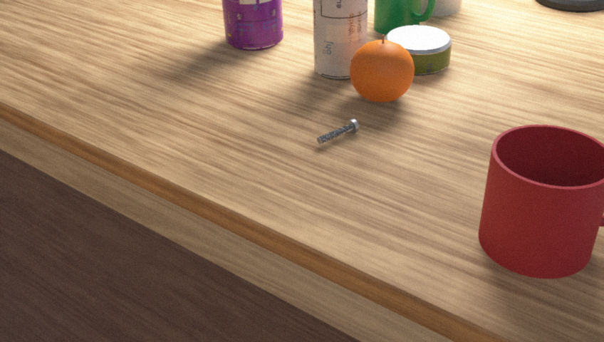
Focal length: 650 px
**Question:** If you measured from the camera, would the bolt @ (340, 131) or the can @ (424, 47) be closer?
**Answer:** the bolt

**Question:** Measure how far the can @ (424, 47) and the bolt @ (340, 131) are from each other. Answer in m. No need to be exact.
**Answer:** 0.19 metres

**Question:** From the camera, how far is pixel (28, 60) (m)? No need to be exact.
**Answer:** 0.89 metres

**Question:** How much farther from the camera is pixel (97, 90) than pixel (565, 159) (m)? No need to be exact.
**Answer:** 0.26 metres

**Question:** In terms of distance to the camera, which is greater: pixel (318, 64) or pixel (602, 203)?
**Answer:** pixel (318, 64)

